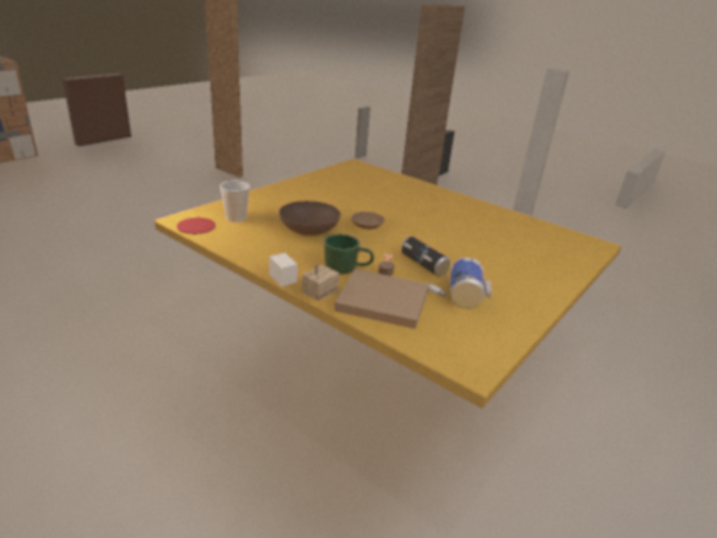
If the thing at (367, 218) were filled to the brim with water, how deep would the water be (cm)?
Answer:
Approx. 1.4 centimetres.
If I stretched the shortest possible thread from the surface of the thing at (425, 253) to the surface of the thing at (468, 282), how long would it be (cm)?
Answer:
Approx. 2.8 centimetres.
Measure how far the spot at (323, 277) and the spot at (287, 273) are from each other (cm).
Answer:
Approx. 9.1 centimetres.
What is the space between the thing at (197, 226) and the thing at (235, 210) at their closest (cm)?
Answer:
Approx. 3.6 centimetres.
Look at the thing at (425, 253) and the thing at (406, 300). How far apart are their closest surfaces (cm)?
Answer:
Approx. 6.7 centimetres.
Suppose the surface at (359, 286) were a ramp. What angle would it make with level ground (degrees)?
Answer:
Approx. 0 degrees.
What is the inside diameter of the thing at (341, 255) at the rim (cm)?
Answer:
Approx. 7.7 centimetres.
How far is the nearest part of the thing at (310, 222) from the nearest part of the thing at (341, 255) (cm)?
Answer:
Approx. 9.1 centimetres.
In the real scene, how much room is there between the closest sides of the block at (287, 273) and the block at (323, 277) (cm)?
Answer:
Approx. 3.9 centimetres.
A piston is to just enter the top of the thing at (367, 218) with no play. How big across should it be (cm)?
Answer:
Approx. 9.3 centimetres.
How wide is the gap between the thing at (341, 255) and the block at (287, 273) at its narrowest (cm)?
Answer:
Approx. 8.6 centimetres.
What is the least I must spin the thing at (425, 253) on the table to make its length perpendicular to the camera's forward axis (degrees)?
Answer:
Approx. 54 degrees.
